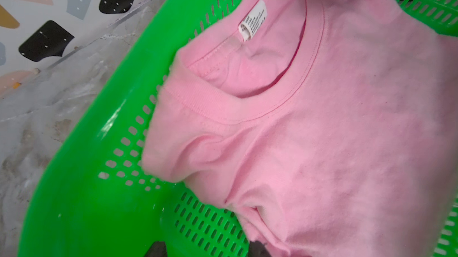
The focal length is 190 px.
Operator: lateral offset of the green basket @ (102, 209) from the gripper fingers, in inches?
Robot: Best guess: 2.6 inches to the left.
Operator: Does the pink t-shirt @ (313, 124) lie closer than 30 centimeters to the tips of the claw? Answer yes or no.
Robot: yes
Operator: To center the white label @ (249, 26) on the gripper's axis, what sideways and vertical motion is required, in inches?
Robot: It's 1.3 inches to the right and 3.9 inches up in the gripper's frame.
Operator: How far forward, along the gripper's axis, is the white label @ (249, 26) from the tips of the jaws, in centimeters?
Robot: 11.7 centimeters or so.
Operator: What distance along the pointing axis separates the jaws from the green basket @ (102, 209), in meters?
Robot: Something like 0.022 meters.
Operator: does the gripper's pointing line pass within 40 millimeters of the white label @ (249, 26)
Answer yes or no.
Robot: no
